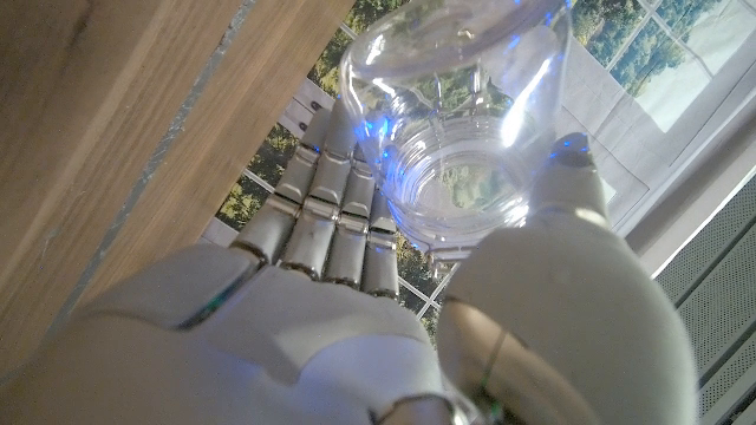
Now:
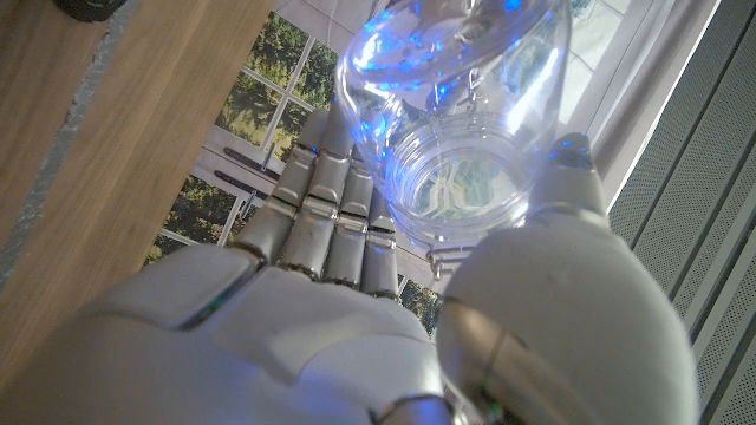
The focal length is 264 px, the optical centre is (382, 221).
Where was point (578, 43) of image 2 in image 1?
[700, 42]
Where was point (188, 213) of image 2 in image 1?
[271, 159]
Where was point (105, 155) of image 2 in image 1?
[233, 87]
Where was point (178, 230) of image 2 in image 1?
[260, 174]
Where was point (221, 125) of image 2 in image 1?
[312, 80]
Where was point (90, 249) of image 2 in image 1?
[200, 174]
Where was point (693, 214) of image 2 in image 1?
out of view
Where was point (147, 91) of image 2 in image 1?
[275, 31]
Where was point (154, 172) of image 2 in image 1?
[256, 114]
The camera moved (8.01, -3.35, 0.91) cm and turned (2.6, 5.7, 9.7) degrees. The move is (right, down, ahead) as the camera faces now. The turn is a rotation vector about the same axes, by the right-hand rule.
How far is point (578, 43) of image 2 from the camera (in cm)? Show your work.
Same point in image 1: (700, 42)
Lens distortion: small, but non-square pixels can throw off triangulation
Estimated depth ≈ 61.3 cm
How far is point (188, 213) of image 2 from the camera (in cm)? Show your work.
Same point in image 1: (271, 159)
Lens distortion: small
Corrected for the turn = (271, 159) rotated by (-2.6, -5.7, -9.7) degrees = (231, 191)
Disparity in x = 231 - 188 = 43 px
Pixels from centre = 231 - 382 = -151 px
Depth = (focal length × move right - pixels from centre × move ahead) / disparity = (264 × 8.01 - (-151) × 0.91) / 43 = (2114.64 - (-137.41)) / 43 = 2252.05 / 43 = 52.4 cm
